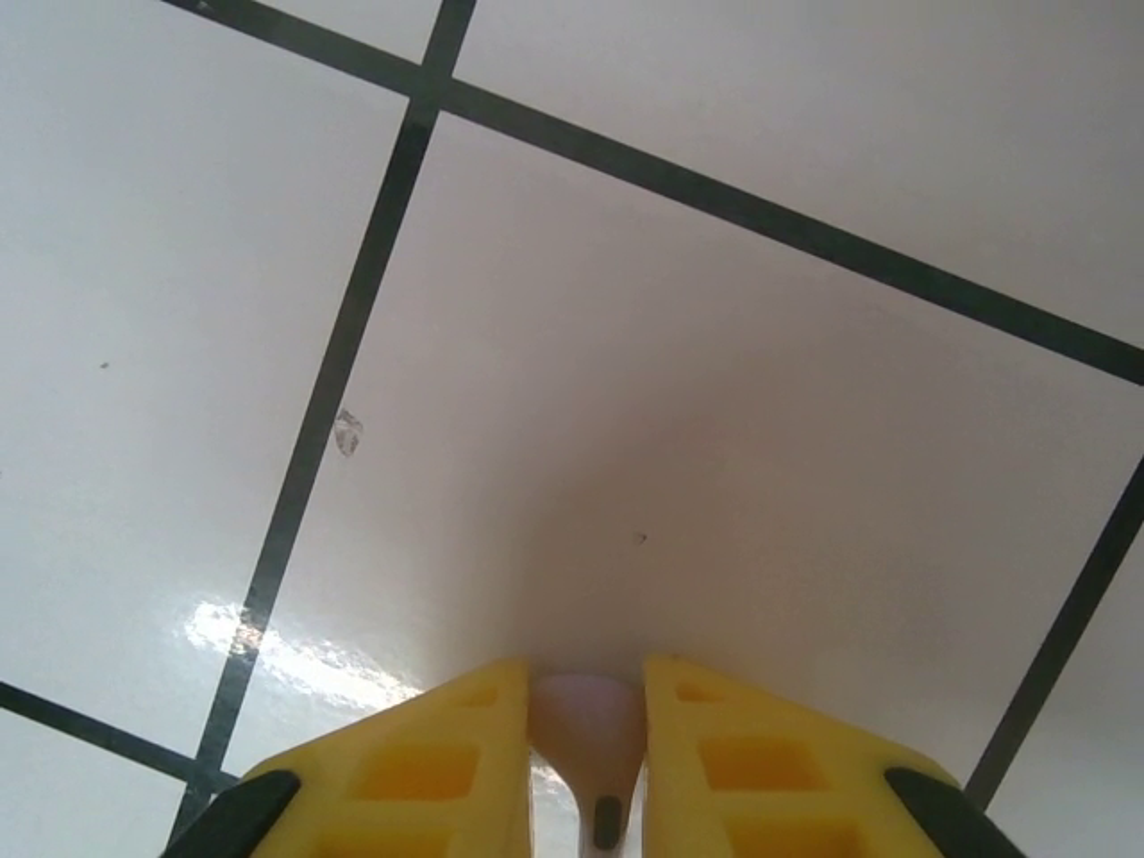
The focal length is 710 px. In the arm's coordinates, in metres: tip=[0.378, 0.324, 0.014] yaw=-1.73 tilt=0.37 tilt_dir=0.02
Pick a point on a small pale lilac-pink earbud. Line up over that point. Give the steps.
Small pale lilac-pink earbud: at (590, 715)
Spot straight below the gripper: (587, 697)
Error right in the image ≈ 0.000 m
Error up in the image ≈ -0.002 m
Image right, in the arm's axes = (cos(yaw), sin(yaw)) = (cos(-1.73), sin(-1.73)) = (-0.159, -0.987)
Image up, in the arm's axes = (-sin(yaw), cos(yaw)) = (0.987, -0.159)
Move = error right * image right + error up * image up = 0.000 * (-0.159, -0.987) + (-0.002) * (0.987, -0.159) = (-0.002, 0.000) m
New position = tip + move = (0.378, 0.324) + (-0.002, 0.000) = (0.376, 0.324) m
Length of the move = sqrt((-0.002)^2 + 0.000^2) = 0.002 m
Lined up already (within 0.02 m)? 0.002 < 0.02, so yes
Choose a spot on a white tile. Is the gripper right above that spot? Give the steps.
White tile: at (715, 412)
Spot straight below the gripper: (587, 697)
Error right in the image ≈ 0.017 m
Error up in the image ≈ 0.037 m
Image right, in the arm's axes = (cos(yaw), sin(yaw)) = (cos(-1.73), sin(-1.73)) = (-0.159, -0.987)
Image up, in the arm's axes = (-sin(yaw), cos(yaw)) = (0.987, -0.159)
Move = error right * image right + error up * image up = 0.017 * (-0.159, -0.987) + 0.037 * (0.987, -0.159) = (0.034, -0.023) m
New position = tip + move = (0.378, 0.324) + (0.034, -0.023) = (0.412, 0.301) m
Length of the move = sqrt(0.034^2 + (-0.023)^2) = 0.041 m
Lined up (within 0.02 m)? 0.041 >= 0.02, so no
